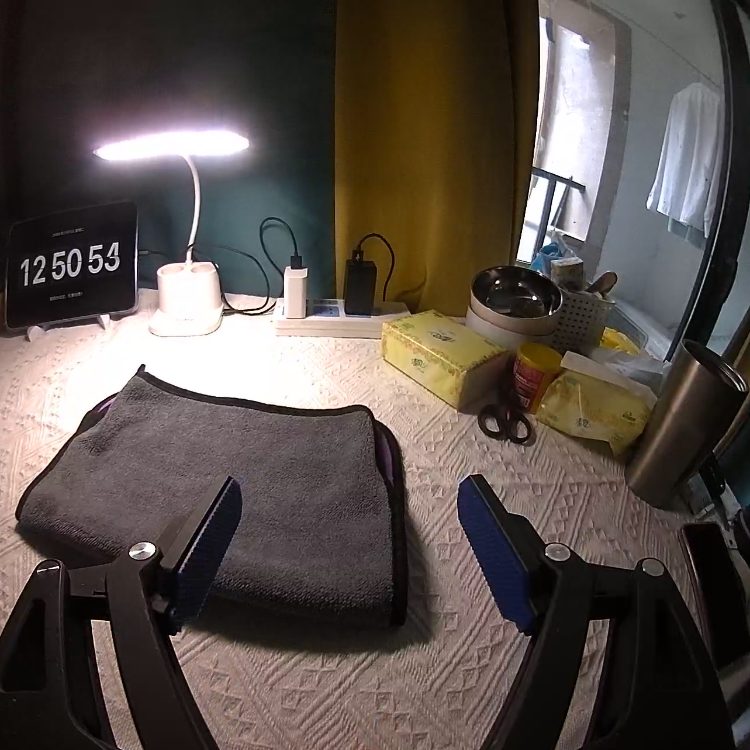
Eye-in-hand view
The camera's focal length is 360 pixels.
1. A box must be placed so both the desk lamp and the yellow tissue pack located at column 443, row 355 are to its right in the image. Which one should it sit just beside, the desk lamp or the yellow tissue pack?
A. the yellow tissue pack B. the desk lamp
B.
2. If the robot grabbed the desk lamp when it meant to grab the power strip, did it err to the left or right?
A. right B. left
B.
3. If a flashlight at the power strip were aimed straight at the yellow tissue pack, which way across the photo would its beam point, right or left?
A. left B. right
B.
